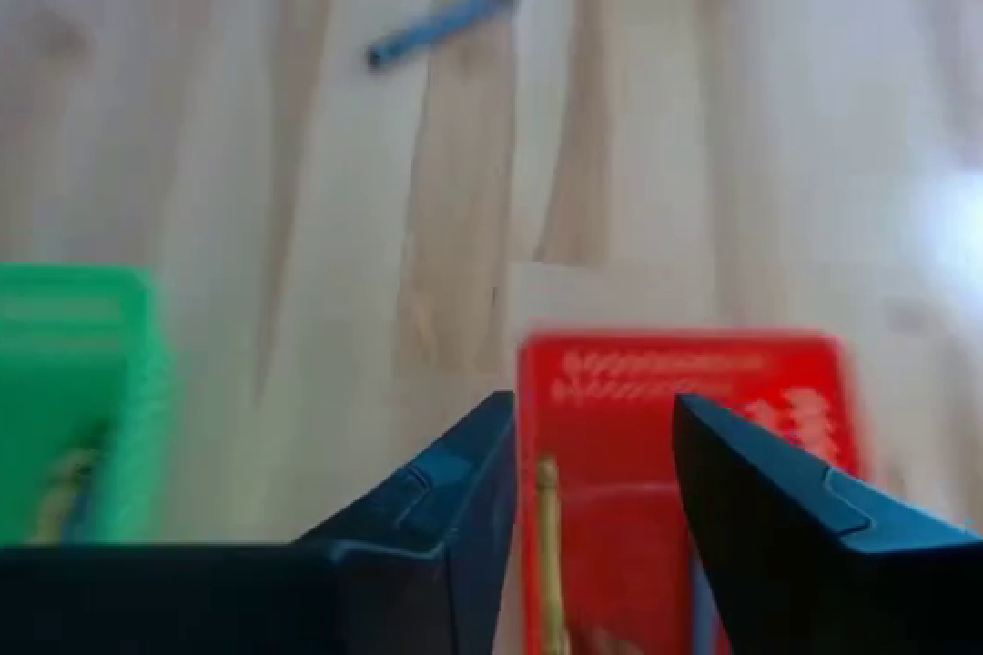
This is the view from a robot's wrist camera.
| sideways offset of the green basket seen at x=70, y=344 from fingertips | Left: 7 in. |
